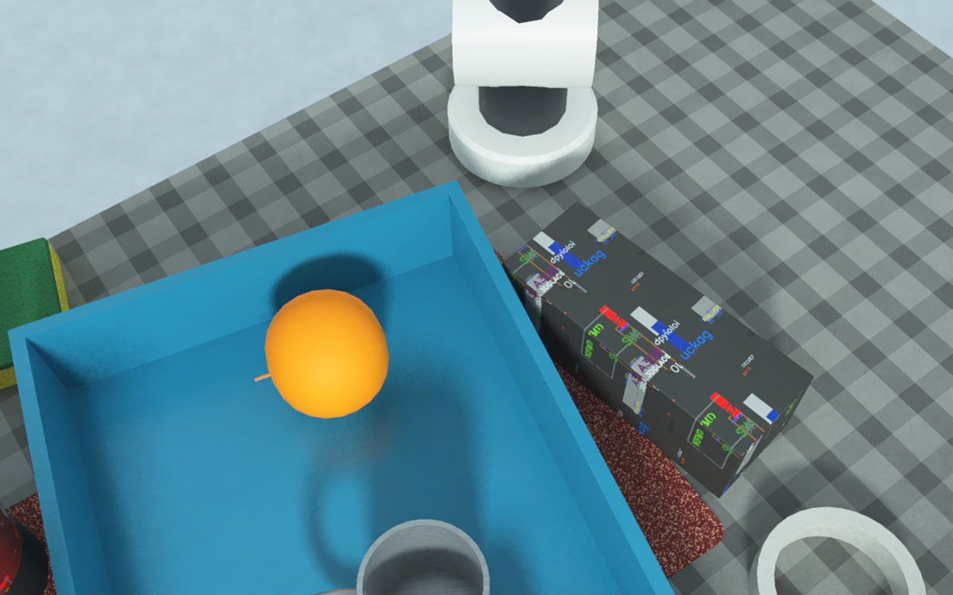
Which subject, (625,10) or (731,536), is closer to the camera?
(731,536)

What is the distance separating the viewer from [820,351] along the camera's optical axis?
67.8 centimetres

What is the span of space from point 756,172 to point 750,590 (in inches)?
12.94

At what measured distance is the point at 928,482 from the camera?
2.054ft

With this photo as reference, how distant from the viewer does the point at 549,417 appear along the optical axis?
608 mm

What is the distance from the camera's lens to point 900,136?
781 millimetres

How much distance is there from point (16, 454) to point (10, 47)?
4.485 feet

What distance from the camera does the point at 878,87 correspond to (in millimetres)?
810

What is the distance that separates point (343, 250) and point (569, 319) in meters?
0.16

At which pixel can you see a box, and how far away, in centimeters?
(655,347), 60.2 centimeters

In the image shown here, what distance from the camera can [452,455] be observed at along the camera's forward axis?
63.9 centimetres

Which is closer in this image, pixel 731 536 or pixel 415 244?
pixel 731 536

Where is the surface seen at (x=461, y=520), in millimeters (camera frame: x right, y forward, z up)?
(-9, 615, -139)

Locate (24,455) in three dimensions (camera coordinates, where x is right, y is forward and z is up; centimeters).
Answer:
(-29.7, 64.8, -10.4)

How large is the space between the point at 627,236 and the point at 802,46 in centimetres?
25.6

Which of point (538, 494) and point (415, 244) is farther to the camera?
point (415, 244)

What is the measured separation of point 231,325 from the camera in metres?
0.69

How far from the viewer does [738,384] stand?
0.59 meters
